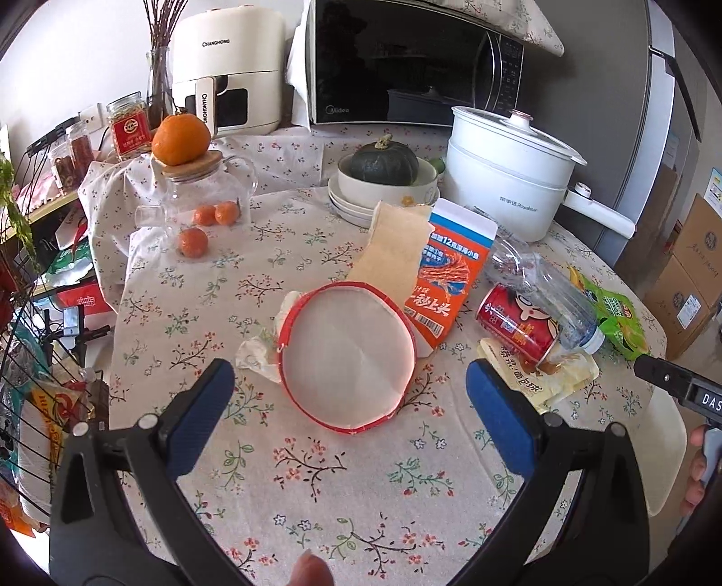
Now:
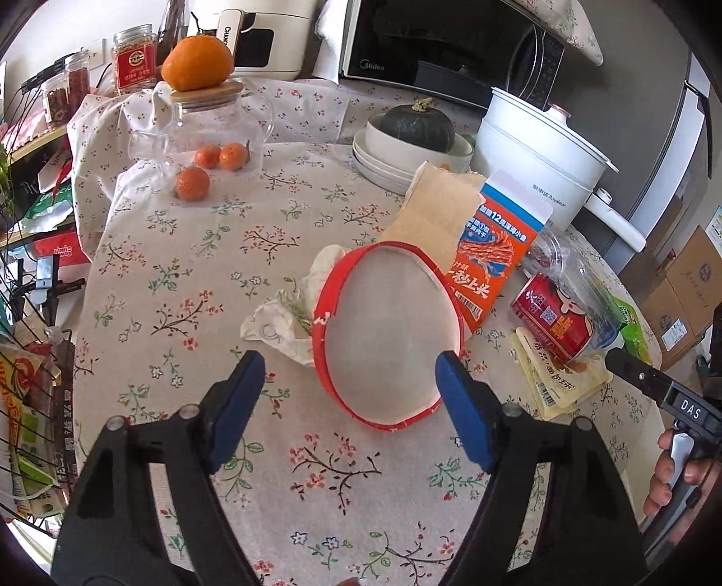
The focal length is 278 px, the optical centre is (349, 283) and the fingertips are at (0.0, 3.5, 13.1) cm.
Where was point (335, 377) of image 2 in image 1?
[296, 392]
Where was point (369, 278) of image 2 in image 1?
[323, 313]
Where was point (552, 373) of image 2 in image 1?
[520, 377]
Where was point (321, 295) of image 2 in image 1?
[281, 330]
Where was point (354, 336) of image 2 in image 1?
[312, 359]
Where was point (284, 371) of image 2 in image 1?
[269, 390]
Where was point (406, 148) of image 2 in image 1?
[370, 187]
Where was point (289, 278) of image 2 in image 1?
[273, 317]
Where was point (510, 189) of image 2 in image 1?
[457, 215]
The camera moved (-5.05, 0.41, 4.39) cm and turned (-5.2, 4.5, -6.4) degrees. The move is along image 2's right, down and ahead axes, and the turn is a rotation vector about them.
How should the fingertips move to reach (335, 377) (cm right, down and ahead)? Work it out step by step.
Match in image 1: (296, 392)
Lens distortion: too large to triangulate
Estimated depth ≈ 13.8 cm
Right of the camera ≈ -0.7 cm
Down from the camera ≈ 4.9 cm
From the fingertips = (right, down, depth) - fingertips = (-0.7, 4.9, 13.8) - (0.0, 3.5, 13.1) = (-0.7, 1.4, 0.7) cm
If I closed now, would that point be between the fingertips? maybe
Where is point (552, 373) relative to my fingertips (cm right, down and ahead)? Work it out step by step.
Match in image 1: (520, 377)
Lens distortion: too large to triangulate
Estimated depth ≈ 19.6 cm
Right of the camera ≈ 18.7 cm
Down from the camera ≈ 8.3 cm
From the fingertips = (right, down, depth) - fingertips = (18.7, 8.3, 19.6) - (0.0, 3.5, 13.1) = (18.7, 4.8, 6.5) cm
If I closed now, would that point be between the fingertips? no
